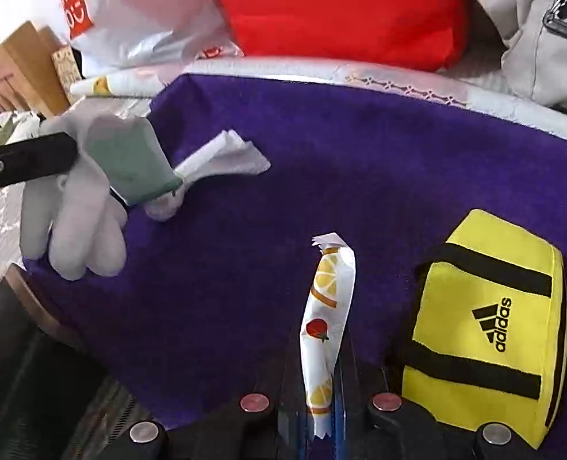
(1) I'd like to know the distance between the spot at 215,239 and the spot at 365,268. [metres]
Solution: approx 0.094 metres
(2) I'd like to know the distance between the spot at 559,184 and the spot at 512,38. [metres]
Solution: approx 0.131 metres
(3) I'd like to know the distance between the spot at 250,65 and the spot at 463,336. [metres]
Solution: approx 0.251 metres
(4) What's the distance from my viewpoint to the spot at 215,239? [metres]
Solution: Roughly 0.218 metres from the viewpoint.
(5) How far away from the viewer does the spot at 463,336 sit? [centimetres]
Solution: The camera is 12.3 centimetres from the spot at 463,336.
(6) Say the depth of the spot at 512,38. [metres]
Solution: Maybe 0.197 metres.
